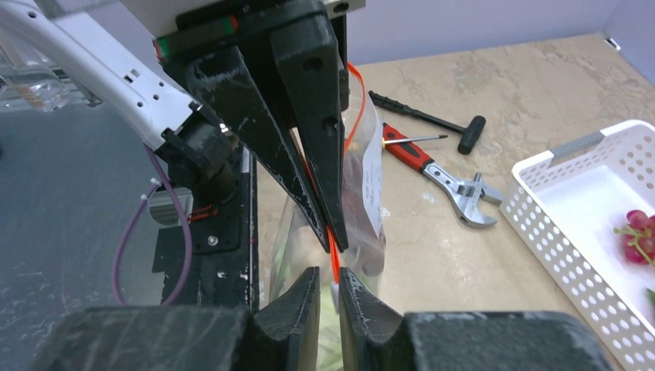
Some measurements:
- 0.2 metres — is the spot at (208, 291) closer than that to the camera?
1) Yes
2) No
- 2
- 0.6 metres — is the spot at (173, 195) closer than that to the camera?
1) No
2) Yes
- 2
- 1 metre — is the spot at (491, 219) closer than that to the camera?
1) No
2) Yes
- 2
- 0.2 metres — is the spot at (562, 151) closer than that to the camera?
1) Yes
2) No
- 2
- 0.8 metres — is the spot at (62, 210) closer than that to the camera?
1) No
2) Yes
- 2
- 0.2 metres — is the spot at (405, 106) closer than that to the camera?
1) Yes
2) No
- 2
